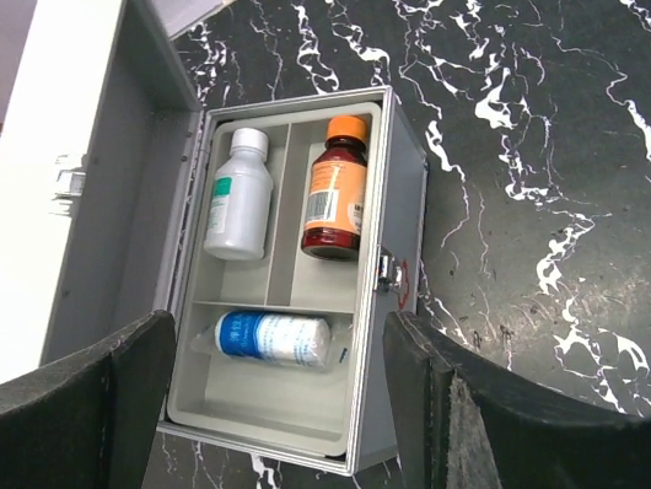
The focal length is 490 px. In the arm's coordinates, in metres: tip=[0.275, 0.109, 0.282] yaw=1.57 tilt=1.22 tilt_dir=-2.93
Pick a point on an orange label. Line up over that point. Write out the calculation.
Orange label: pixel (334, 205)
Spot straight below the gripper: (452, 369)
Offset right in the image ≈ -0.047 m
Offset up in the image ≈ 0.105 m
Image right, in the arm's axes = (cos(yaw), sin(yaw)) = (cos(1.57), sin(1.57)) = (0.001, 1.000)
Image up, in the arm's axes = (-sin(yaw), cos(yaw)) = (-1.000, 0.001)
Move = offset right · image right + offset up · image up = -0.047 · (0.001, 1.000) + 0.105 · (-1.000, 0.001) = (-0.105, -0.047) m
Target = tip + move = (0.275, 0.109) + (-0.105, -0.047) = (0.170, 0.062) m
Distance to move = √((-0.105)² + (-0.047)²) = 0.115 m
Already lined up (within 0.02 m)? 0.115 ≥ 0.02, so no
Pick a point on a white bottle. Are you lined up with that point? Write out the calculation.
White bottle: pixel (245, 183)
Spot straight below the gripper: (452, 369)
Offset right in the image ≈ -0.121 m
Offset up in the image ≈ 0.137 m
Image right, in the arm's axes = (cos(yaw), sin(yaw)) = (cos(1.57), sin(1.57)) = (0.001, 1.000)
Image up, in the arm's axes = (-sin(yaw), cos(yaw)) = (-1.000, 0.001)
Move = offset right · image right + offset up · image up = -0.121 · (0.001, 1.000) + 0.137 · (-1.000, 0.001) = (-0.137, -0.121) m
Target = tip + move = (0.275, 0.109) + (-0.137, -0.121) = (0.138, -0.012) m
Distance to move = √((-0.137)² + (-0.121)²) = 0.183 m
Lined up (within 0.02 m)? 0.183 ≥ 0.02, so no
